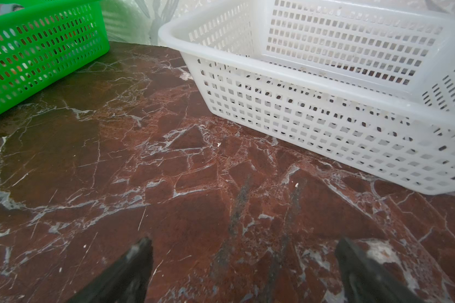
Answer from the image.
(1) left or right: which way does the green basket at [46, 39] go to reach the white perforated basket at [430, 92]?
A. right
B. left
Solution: A
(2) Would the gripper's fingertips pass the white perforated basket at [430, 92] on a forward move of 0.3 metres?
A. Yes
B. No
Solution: A
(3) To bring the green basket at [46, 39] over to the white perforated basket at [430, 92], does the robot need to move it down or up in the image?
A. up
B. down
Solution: B
